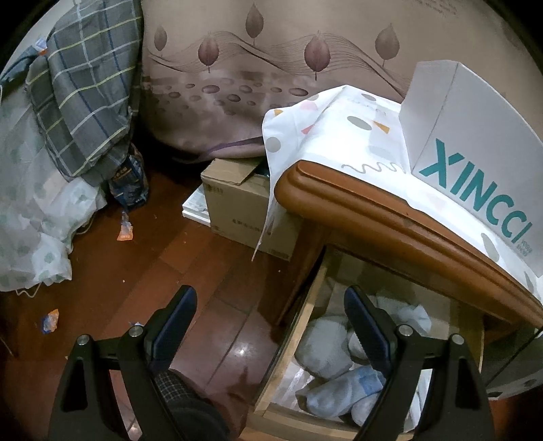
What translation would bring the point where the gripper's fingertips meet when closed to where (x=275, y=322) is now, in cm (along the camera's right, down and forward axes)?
(1.2, 20.8, 38.8)

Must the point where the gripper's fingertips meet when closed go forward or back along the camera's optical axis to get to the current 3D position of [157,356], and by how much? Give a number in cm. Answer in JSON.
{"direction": "back", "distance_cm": 7.1}

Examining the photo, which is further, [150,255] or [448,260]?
[150,255]

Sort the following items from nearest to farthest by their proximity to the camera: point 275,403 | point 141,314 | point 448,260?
1. point 448,260
2. point 275,403
3. point 141,314

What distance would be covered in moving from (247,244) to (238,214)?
0.13m

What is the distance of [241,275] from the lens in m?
0.60

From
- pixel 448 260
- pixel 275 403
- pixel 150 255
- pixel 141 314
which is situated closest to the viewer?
pixel 448 260

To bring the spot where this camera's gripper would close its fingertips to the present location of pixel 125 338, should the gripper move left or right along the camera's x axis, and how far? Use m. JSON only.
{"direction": "left", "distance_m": 0.057}

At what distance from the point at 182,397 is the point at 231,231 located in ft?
1.60

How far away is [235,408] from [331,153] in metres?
0.56

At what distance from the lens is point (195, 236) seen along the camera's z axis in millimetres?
675

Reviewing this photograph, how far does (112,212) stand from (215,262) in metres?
0.55

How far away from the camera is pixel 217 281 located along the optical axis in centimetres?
58.6

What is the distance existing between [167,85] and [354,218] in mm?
654

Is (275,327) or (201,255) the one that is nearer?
(275,327)

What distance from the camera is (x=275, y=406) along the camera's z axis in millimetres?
198

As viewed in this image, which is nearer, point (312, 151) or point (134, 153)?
point (312, 151)

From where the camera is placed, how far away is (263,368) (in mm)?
448

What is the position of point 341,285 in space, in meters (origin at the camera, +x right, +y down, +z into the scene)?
(0.117, 0.091, 0.324)

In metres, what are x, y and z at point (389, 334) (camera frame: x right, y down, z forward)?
(0.047, 0.041, 0.066)

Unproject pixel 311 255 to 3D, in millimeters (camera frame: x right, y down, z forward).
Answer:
(46, 28, 234)

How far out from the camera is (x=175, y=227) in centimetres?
69.2

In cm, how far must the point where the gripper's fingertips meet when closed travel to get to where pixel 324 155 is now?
10.0

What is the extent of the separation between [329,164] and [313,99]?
0.33 m

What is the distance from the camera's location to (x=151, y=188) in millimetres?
811

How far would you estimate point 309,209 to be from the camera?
137 mm

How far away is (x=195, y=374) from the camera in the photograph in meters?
0.42
